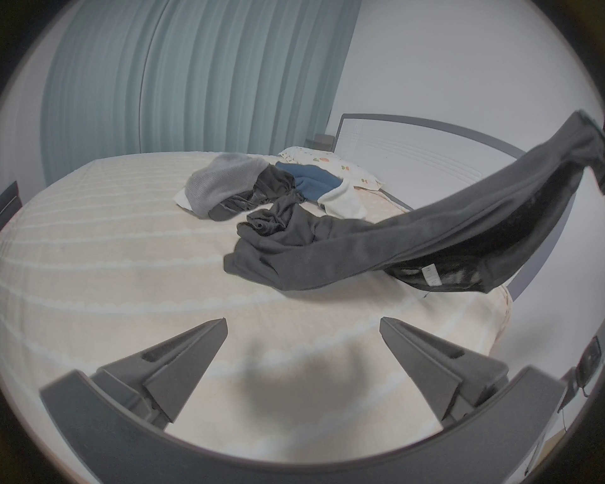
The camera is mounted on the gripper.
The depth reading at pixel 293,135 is 1.43 m.
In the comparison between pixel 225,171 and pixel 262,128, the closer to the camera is pixel 225,171.
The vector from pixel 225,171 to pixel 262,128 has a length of 1.29 m.
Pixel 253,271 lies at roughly 0.21 m from the camera.
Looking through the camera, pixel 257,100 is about 1.08 m away.
